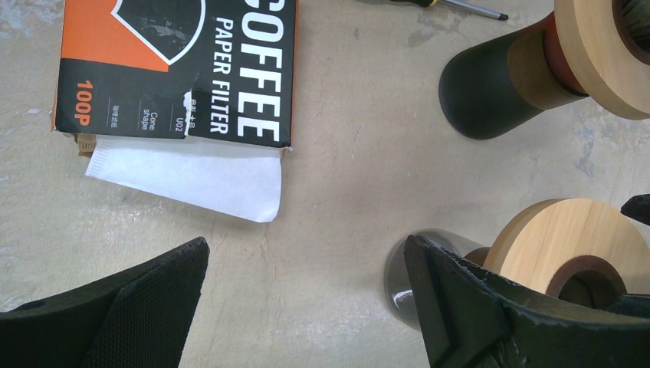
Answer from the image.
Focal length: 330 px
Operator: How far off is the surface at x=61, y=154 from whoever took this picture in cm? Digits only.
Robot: 22.1
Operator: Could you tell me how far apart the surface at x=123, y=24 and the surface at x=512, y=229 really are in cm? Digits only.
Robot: 24.1
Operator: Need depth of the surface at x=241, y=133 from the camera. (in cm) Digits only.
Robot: 20.3
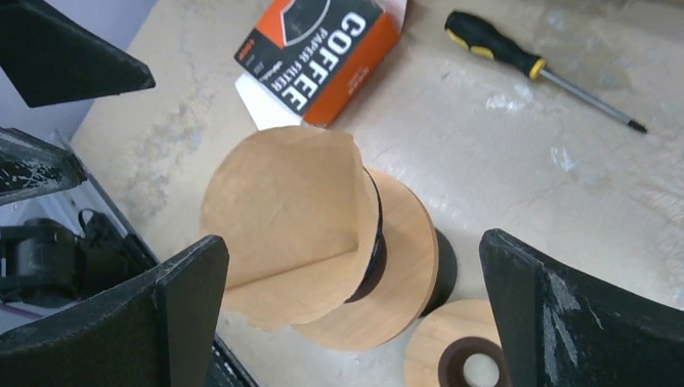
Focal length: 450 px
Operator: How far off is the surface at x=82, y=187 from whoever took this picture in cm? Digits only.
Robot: 65.8
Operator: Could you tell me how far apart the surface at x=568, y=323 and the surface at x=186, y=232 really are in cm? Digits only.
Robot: 52.3
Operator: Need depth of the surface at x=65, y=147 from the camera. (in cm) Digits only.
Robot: 70.8
